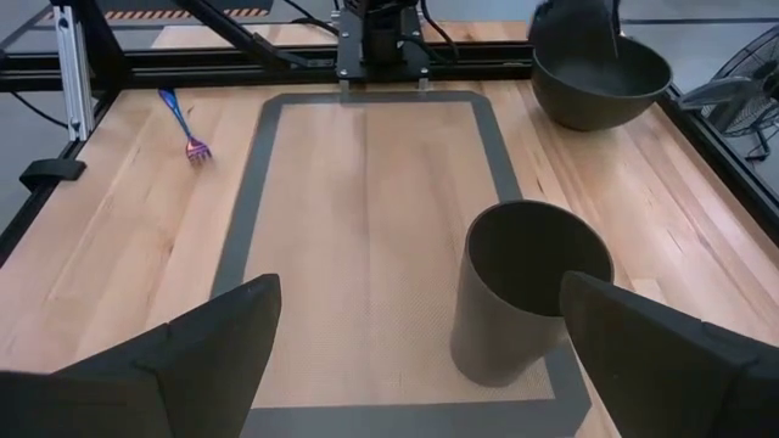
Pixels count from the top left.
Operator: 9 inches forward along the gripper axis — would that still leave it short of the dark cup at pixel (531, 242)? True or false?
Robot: false
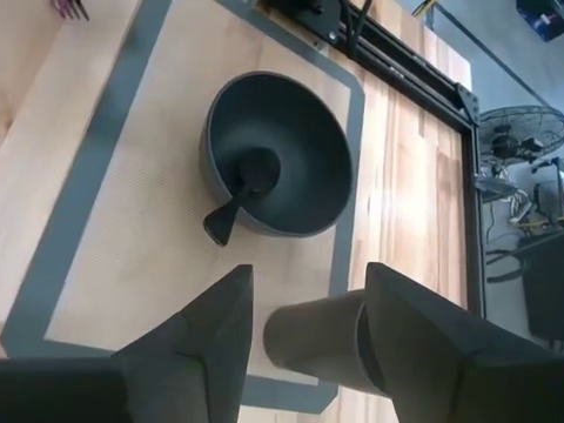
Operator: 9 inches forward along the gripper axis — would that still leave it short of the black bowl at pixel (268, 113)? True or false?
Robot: true
